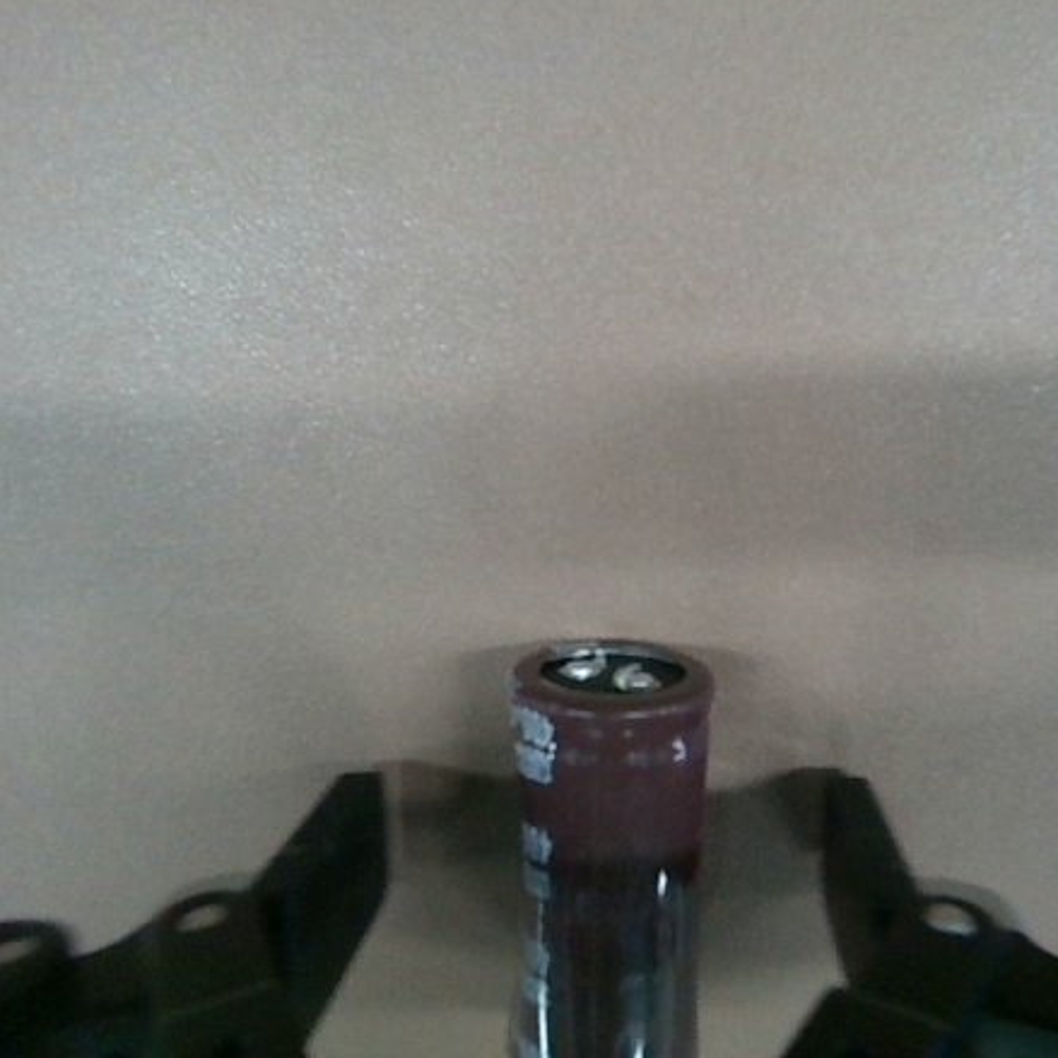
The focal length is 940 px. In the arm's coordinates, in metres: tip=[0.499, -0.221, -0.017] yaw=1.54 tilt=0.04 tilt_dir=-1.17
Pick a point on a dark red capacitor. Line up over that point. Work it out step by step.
Dark red capacitor: pixel (610, 832)
Spot straight below the gripper: (602, 843)
Offset right in the picture ≈ 0.005 m
Offset up in the picture ≈ 0.021 m
Picture right, in the arm's axes = (cos(yaw), sin(yaw)) = (cos(1.54), sin(1.54)) = (0.031, 1.000)
Picture up, in the arm's axes = (-sin(yaw), cos(yaw)) = (-1.000, 0.031)
Move = offset right · picture right + offset up · picture up = 0.005 · (0.031, 1.000) + 0.021 · (-1.000, 0.031) = (-0.021, 0.006) m
Goal = tip + move = (0.499, -0.221) + (-0.021, 0.006) = (0.478, -0.215) m
Distance to move = √((-0.021)² + 0.006²) = 0.022 m
Already lined up (within 0.02 m)? 0.022 ≥ 0.02, so no
